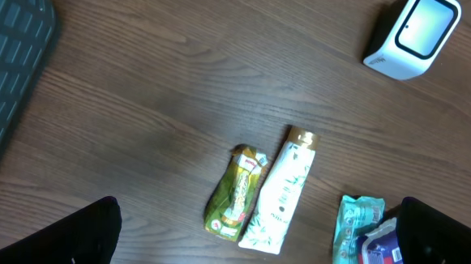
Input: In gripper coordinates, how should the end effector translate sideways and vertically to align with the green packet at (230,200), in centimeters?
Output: 3.5 centimeters left / 20.4 centimeters down
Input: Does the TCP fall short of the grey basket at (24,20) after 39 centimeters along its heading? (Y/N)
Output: N
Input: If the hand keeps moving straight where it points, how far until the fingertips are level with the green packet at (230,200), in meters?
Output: ~0.223 meters
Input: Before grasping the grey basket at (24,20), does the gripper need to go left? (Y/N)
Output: Y
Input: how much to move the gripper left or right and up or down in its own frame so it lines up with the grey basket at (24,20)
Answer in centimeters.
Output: 25.5 centimeters left / 4.3 centimeters up
